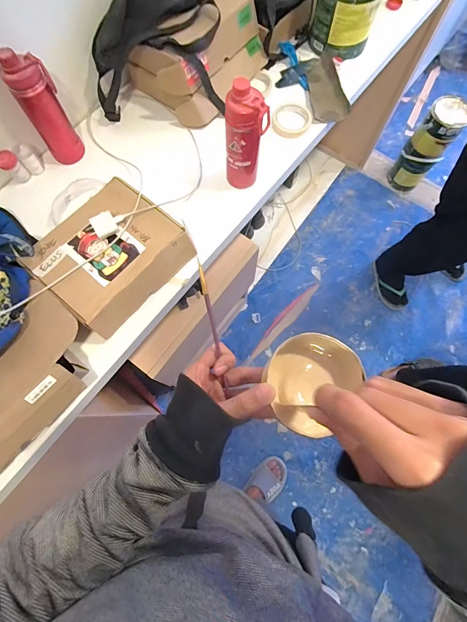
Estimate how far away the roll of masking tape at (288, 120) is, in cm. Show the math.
Edges: (271, 120), (312, 120)
Actual size ≈ 10.3 cm
Size in the image = 312 - 271 = 41 px
Focal length ≈ 320 px
Distance = focal length · actual size / size in the image = 320 · 10.3 / 41 = 80.4 cm
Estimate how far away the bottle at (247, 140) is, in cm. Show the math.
Edges: (243, 77), (243, 189)
Actual size ≈ 23.1 cm
Size in the image = 189 - 77 = 112 px
Distance = focal length · actual size / size in the image = 320 · 23.1 / 112 = 66.0 cm
